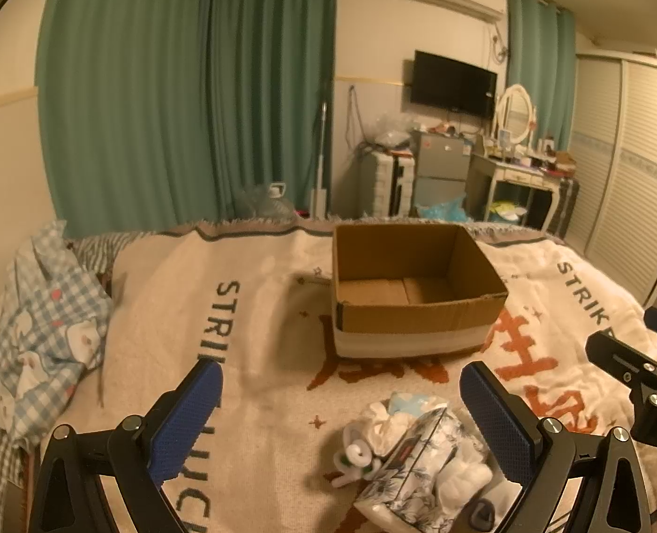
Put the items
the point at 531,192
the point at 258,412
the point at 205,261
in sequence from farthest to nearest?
1. the point at 531,192
2. the point at 205,261
3. the point at 258,412

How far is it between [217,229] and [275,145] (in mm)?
1627

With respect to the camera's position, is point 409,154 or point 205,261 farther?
point 409,154

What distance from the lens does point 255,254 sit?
1.759 ft

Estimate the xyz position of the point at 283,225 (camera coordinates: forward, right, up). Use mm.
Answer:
(615, -97, 87)

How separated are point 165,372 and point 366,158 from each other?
182.8 cm

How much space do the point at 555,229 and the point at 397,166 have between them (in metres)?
1.585

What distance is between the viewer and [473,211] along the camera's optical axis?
203.5 cm

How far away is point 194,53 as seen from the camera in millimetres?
1331

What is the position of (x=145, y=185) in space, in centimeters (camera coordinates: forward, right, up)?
(109.5, -83.7, 37.8)

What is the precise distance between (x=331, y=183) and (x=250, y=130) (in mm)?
740

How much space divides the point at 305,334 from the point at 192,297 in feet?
0.666

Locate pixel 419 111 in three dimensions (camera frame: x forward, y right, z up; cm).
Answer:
(184.7, 66.3, 116.0)

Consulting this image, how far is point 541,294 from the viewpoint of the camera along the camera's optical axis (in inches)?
18.21

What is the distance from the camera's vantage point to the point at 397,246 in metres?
0.463

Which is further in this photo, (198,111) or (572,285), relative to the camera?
(198,111)

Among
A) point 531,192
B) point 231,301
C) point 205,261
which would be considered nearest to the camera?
point 231,301

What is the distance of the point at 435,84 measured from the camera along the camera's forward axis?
1.692 metres

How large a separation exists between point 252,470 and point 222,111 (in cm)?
215.0

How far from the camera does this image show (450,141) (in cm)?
164.6

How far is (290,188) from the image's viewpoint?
220.1 cm

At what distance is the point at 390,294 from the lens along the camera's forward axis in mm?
471
